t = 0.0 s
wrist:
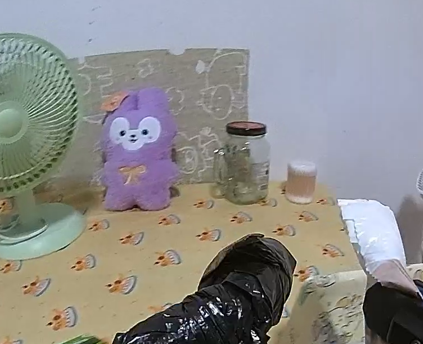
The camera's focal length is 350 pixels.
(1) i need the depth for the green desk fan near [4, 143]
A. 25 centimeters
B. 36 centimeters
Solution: B. 36 centimeters
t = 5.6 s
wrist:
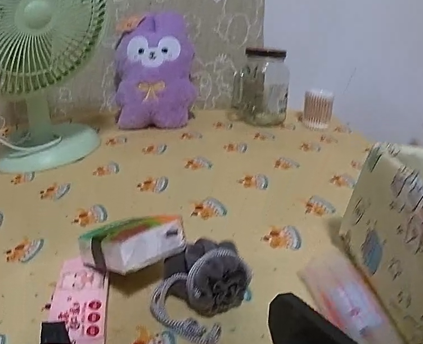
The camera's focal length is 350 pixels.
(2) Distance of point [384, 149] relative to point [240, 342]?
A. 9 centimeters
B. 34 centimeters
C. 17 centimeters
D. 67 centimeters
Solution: C. 17 centimeters
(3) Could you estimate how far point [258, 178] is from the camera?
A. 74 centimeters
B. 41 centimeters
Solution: B. 41 centimeters
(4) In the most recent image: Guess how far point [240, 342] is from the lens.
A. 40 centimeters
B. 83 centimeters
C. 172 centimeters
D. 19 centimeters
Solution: D. 19 centimeters
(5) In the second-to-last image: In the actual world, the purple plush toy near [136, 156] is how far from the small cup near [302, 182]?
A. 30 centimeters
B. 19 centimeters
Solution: A. 30 centimeters
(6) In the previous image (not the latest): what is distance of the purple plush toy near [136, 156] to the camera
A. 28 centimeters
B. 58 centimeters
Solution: B. 58 centimeters
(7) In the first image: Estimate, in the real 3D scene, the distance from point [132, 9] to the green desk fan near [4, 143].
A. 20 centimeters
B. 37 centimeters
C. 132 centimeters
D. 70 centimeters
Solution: B. 37 centimeters
